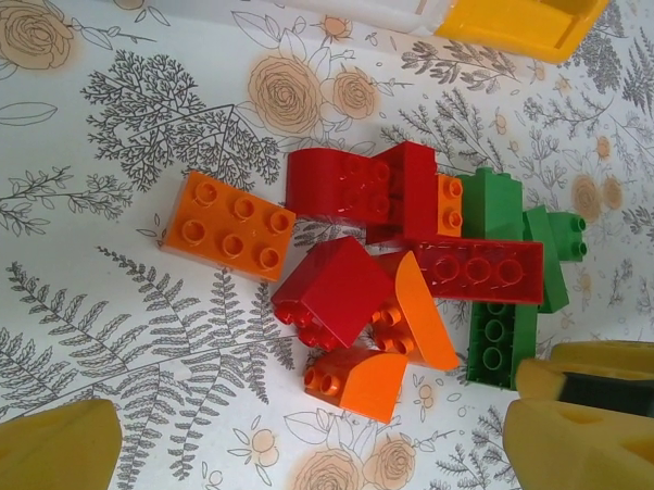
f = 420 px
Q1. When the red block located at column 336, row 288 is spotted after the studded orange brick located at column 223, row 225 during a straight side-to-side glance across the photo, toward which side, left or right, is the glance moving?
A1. Right

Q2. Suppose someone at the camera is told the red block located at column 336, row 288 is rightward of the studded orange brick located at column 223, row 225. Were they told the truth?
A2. Yes

